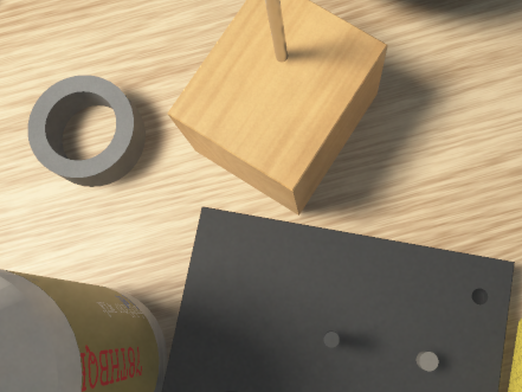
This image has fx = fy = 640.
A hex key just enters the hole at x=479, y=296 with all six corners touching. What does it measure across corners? Approximately 0.007 m
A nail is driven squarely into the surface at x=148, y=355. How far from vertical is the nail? Approximately 90 degrees
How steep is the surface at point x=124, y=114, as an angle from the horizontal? Approximately 1 degree
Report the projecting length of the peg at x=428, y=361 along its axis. Approximately 0.009 m
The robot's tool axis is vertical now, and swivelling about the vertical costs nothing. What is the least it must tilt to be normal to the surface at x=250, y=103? Approximately 0 degrees
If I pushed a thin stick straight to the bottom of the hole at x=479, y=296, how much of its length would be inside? Approximately 0.007 m
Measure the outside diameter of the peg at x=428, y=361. Approximately 0.008 m
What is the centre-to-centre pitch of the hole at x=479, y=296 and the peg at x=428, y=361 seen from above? Approximately 0.035 m
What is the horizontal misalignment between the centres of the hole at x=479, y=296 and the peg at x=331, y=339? Approximately 0.065 m
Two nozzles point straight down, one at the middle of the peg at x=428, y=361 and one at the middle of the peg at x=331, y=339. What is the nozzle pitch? Approximately 0.040 m
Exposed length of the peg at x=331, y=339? Approximately 0.027 m
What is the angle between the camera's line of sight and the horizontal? Approximately 77 degrees
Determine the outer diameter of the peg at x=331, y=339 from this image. Approximately 0.006 m
